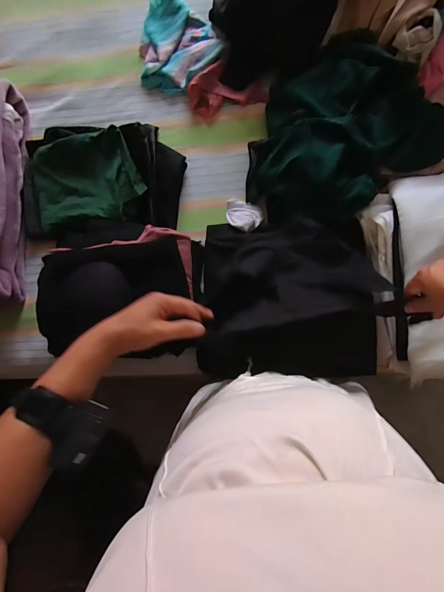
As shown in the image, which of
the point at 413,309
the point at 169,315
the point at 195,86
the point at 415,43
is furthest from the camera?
the point at 195,86

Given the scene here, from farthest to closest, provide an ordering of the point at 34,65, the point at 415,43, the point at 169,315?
the point at 34,65, the point at 415,43, the point at 169,315

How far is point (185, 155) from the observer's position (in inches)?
30.18

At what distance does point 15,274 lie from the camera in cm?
75.2

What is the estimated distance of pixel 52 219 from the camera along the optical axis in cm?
73.4

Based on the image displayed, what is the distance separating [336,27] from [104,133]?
518 mm

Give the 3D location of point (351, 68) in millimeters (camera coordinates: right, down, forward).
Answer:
(245, -430, 615)

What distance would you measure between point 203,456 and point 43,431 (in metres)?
0.168

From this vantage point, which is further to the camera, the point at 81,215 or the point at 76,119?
the point at 76,119

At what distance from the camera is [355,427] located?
30.4 cm

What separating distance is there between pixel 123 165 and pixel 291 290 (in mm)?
471

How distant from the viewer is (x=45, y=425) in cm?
33.3

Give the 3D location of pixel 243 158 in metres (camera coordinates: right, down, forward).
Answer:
(0.051, -0.317, 0.751)

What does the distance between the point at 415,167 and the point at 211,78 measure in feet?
1.593

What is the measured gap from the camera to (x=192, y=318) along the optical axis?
420mm

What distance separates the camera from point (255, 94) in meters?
0.741

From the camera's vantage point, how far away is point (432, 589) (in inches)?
6.73

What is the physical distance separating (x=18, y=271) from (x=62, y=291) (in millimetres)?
223

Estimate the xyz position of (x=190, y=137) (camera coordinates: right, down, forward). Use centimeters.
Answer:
(-7.5, -37.9, 77.6)

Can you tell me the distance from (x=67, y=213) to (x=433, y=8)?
2.600ft

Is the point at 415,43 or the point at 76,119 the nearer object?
the point at 415,43

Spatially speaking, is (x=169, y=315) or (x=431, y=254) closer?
(x=169, y=315)

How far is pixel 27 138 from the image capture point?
0.796 metres
